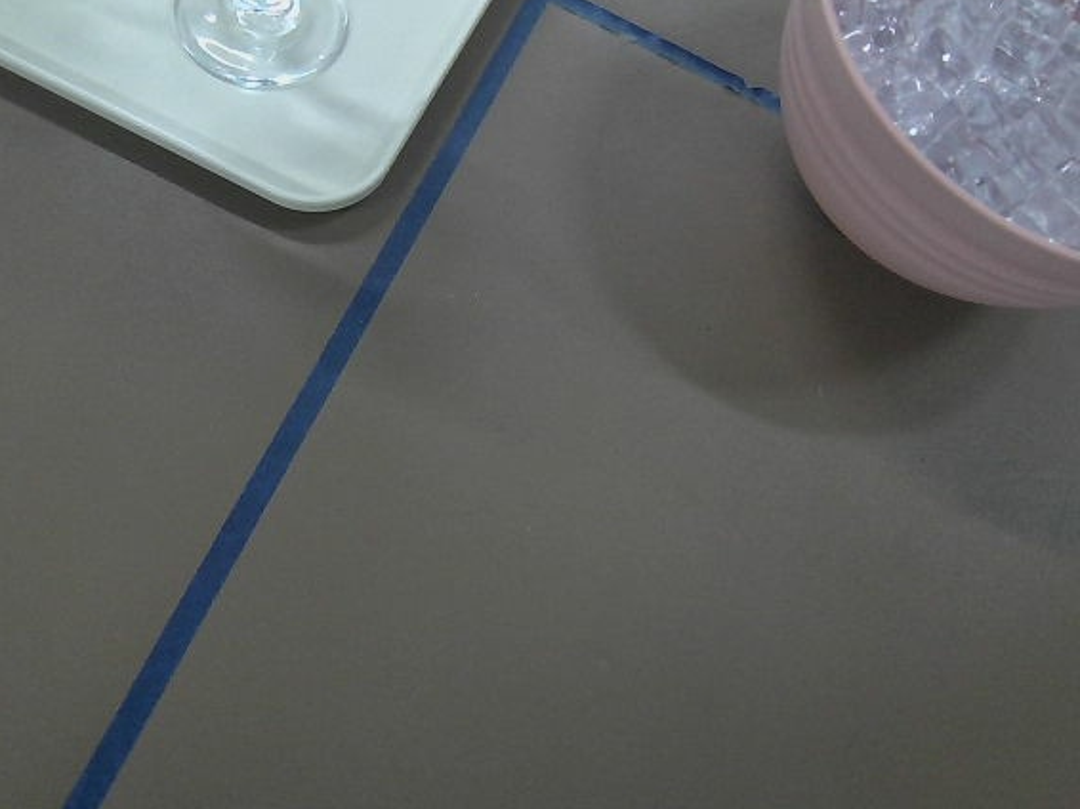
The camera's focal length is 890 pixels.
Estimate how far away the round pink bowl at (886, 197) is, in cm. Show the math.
Actual size ≈ 13.1 cm
Edge pixels: (784, 36), (1014, 306)
Size in the image = √((1014 - 784)² + (306 - 36)²) = 355 px
Distance from the camera = focal length · actual size / size in the image = 890 · 13.1 / 355 = 32.8 cm
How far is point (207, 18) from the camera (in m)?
0.365
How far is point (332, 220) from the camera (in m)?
0.349
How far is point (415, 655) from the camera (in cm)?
30.4
